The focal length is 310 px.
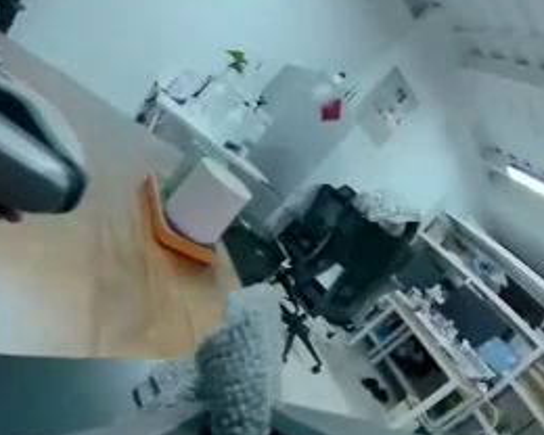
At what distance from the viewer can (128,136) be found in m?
0.65

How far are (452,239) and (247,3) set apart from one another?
3.62 metres

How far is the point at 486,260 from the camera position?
344.3 centimetres

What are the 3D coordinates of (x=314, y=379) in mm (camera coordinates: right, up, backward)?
(331, -1188, -2142)

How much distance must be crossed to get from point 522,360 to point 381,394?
1.36 meters

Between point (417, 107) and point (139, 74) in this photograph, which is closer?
point (139, 74)

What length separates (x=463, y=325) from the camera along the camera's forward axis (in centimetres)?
260.6

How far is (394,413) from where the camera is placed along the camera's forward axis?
7.760ft

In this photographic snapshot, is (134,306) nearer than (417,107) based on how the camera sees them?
Yes

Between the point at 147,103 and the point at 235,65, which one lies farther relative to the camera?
the point at 147,103

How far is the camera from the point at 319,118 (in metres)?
2.32

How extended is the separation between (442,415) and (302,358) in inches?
65.78

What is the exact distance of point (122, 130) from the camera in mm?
650

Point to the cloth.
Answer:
(245, 367)

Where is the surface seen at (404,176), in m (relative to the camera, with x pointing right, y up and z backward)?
(1.467, 0.458, -3.368)

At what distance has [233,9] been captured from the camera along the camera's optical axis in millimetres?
2160

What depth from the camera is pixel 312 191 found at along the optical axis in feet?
9.99

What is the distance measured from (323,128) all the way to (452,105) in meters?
1.79
